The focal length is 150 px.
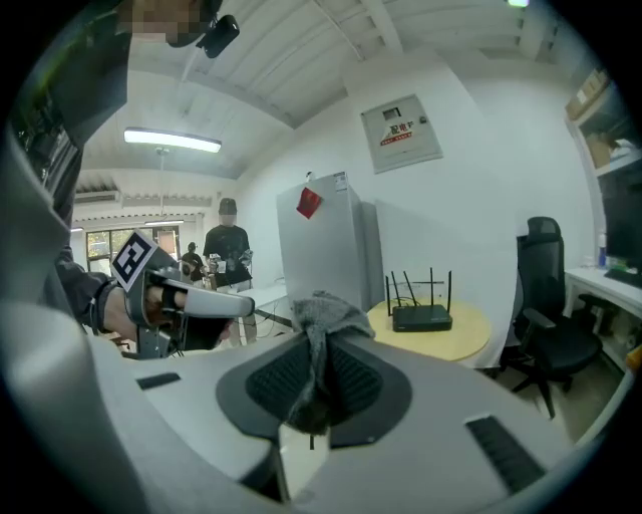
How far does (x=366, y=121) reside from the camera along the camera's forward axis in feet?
3.17

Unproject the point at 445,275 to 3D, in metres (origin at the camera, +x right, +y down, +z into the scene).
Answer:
(0.808, 0.129, 0.810)

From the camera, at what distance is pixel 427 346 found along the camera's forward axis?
0.43m

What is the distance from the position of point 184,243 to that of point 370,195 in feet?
16.07

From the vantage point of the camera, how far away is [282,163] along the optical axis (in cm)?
186.5

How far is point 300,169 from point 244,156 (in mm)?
1484

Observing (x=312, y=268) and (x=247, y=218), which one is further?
(x=247, y=218)

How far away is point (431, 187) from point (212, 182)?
3832mm

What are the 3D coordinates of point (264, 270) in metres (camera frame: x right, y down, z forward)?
(-0.894, 0.241, 2.338)

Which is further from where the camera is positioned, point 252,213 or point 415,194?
point 252,213

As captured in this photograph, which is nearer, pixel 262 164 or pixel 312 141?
pixel 312 141

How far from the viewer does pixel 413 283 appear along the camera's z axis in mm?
931

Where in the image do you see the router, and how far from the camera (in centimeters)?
(421, 318), 55.1 centimeters

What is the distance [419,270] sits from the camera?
90.9 centimetres

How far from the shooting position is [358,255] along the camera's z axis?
86.6 cm

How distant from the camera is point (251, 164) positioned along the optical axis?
2374 millimetres

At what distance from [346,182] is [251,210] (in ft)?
7.03

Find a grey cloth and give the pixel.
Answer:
(328,314)

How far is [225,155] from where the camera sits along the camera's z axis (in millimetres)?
2135
